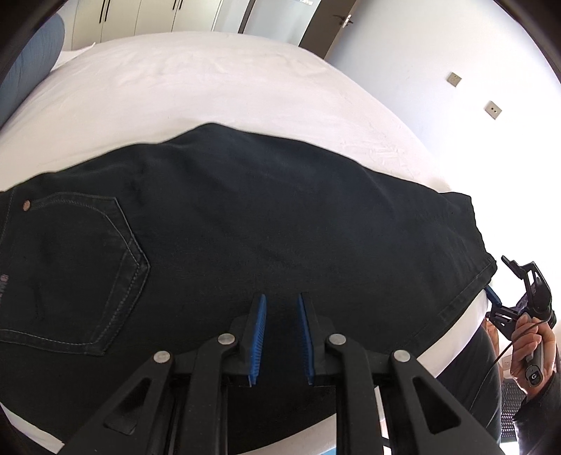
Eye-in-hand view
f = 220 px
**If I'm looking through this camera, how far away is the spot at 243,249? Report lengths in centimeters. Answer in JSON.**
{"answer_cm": 15.2}

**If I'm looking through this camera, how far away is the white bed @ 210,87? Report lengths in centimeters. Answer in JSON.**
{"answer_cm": 30.0}

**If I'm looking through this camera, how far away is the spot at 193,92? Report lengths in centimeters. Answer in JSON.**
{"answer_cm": 27.9}

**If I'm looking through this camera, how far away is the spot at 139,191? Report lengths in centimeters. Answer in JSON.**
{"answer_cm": 14.4}

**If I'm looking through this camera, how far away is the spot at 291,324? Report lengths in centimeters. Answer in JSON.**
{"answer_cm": 13.5}

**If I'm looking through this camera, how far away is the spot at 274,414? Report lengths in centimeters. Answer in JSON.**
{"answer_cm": 10.2}

